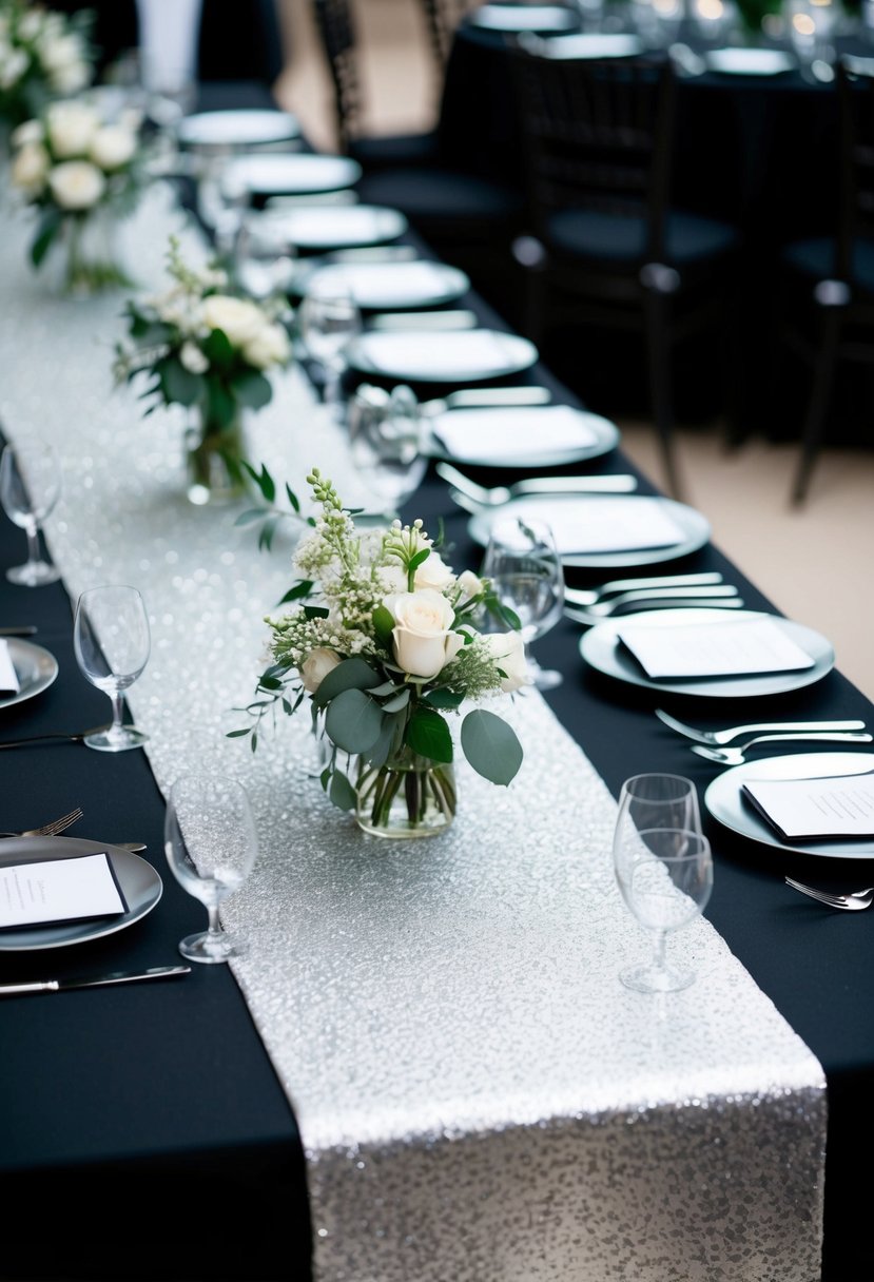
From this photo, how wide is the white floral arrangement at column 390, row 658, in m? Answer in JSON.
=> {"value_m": 0.27}
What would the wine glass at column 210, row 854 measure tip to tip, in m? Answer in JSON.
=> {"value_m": 0.16}
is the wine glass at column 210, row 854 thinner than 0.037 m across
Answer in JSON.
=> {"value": false}
